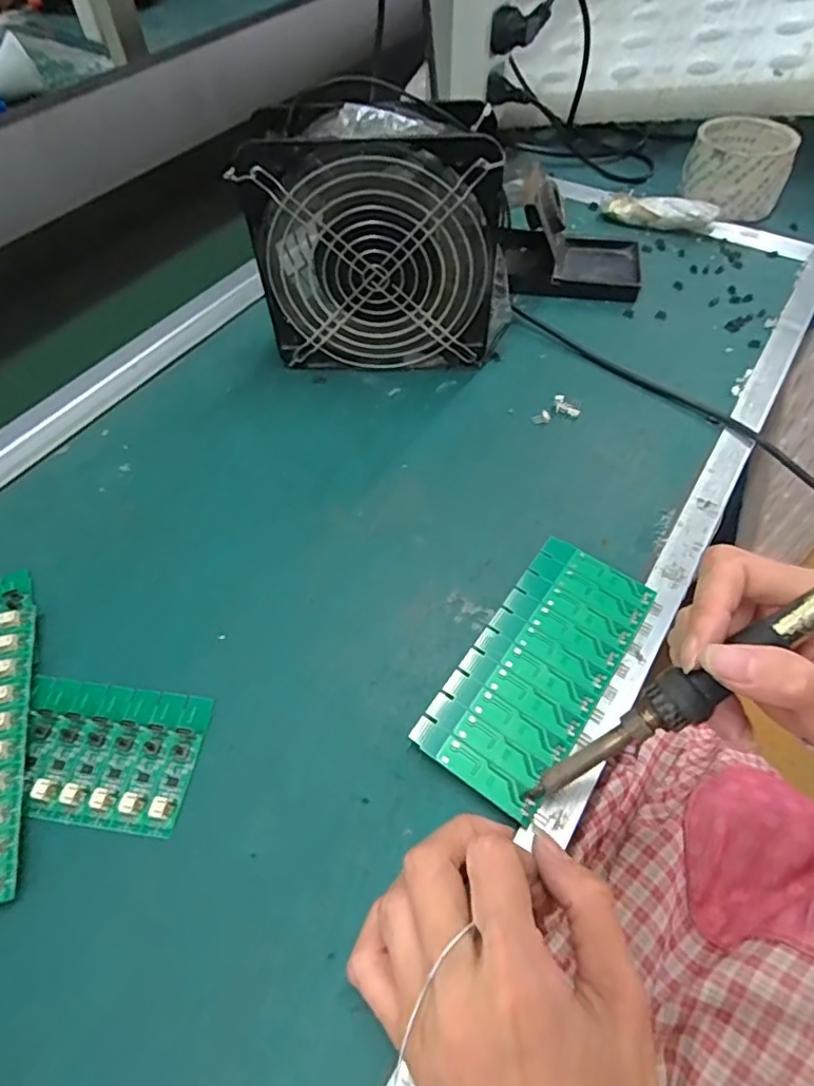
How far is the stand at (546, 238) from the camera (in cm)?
47.3
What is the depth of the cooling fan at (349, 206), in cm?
38.4
